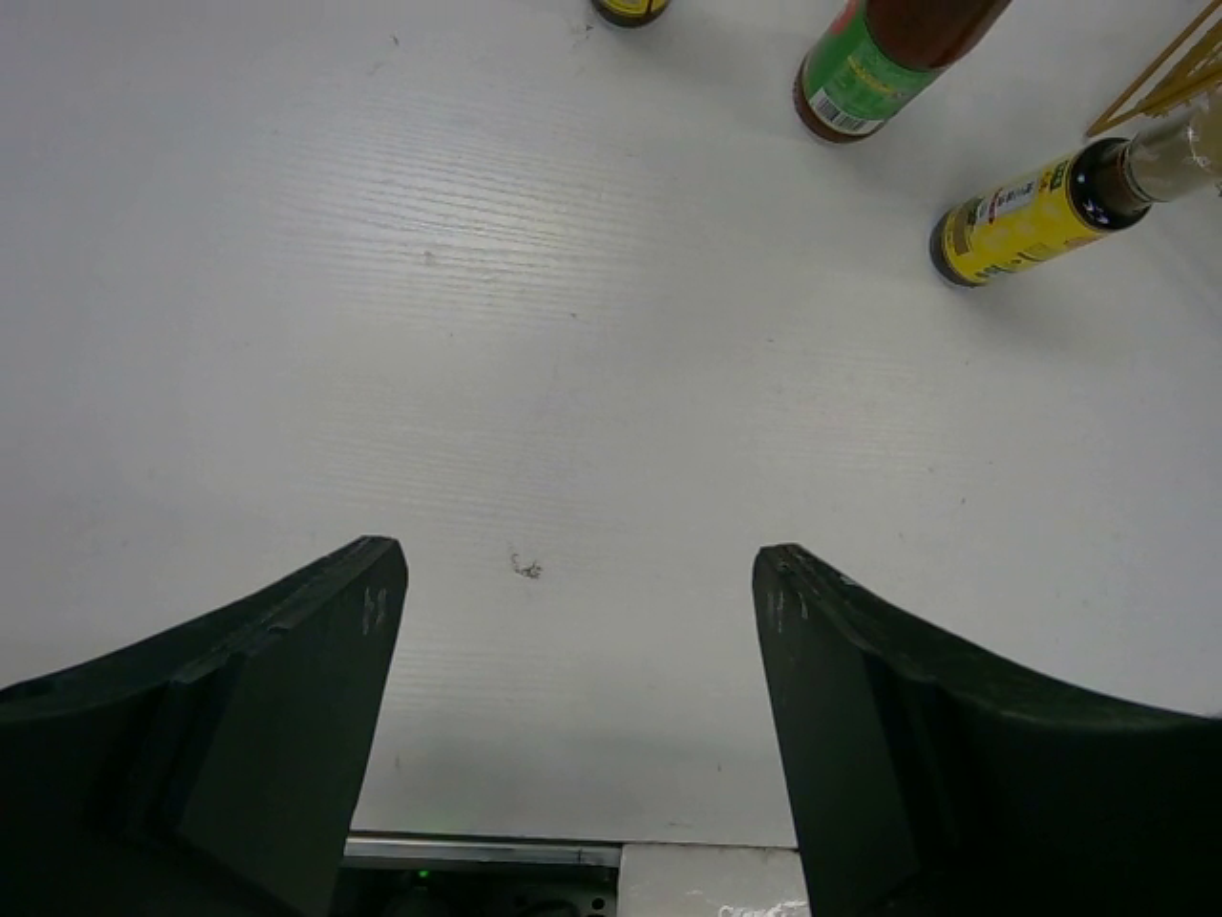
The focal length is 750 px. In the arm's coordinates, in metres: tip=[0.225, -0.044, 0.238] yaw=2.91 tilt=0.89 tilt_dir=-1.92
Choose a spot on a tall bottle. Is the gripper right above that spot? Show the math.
Tall bottle: at (884, 48)
Spot straight below the gripper: (532, 505)
Offset right in the picture ≈ 0.138 m
Offset up in the picture ≈ 0.189 m
Picture right, in the arm's axes = (cos(yaw), sin(yaw)) = (cos(2.91), sin(2.91)) = (-0.973, 0.230)
Picture up, in the arm's axes = (-sin(yaw), cos(yaw)) = (-0.230, -0.973)
Move = offset right × picture right + offset up × picture up = 0.138 × (-0.973, 0.230) + 0.189 × (-0.230, -0.973) = (-0.178, -0.152) m
Goal = tip + move = (0.225, -0.044) + (-0.178, -0.152) = (0.047, -0.196) m
Length of the move = √((-0.178)² + (-0.152)²) = 0.234 m
Lined up (within 0.02 m)? 0.234 ≥ 0.02, so no
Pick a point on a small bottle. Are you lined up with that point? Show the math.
Small bottle: at (1096, 191)
Spot straight below the gripper: (532, 505)
Offset right in the picture ≈ 0.211 m
Offset up in the picture ≈ 0.125 m
Picture right, in the arm's axes = (cos(yaw), sin(yaw)) = (cos(2.91), sin(2.91)) = (-0.973, 0.230)
Picture up, in the arm's axes = (-sin(yaw), cos(yaw)) = (-0.230, -0.973)
Move = offset right × picture right + offset up × picture up = 0.211 × (-0.973, 0.230) + 0.125 × (-0.230, -0.973) = (-0.234, -0.073) m
Goal = tip + move = (0.225, -0.044) + (-0.234, -0.073) = (-0.009, -0.117) m
Length of the move = √((-0.234)² + (-0.073)²) = 0.245 m
Lined up (within 0.02 m)? 0.245 ≥ 0.02, so no
